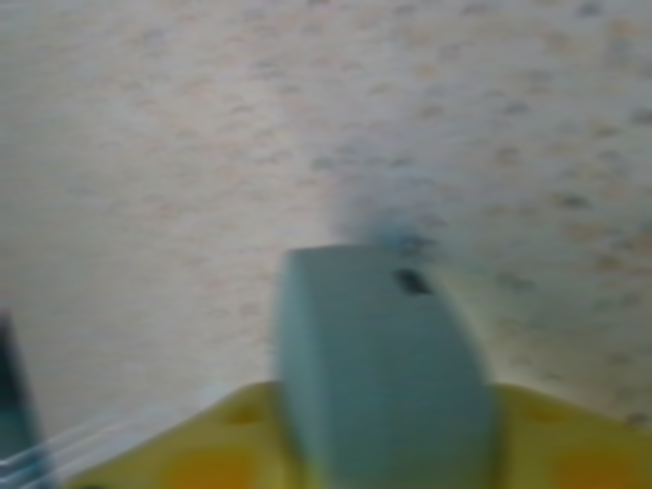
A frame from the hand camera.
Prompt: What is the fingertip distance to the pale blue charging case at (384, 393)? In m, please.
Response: 0.026 m

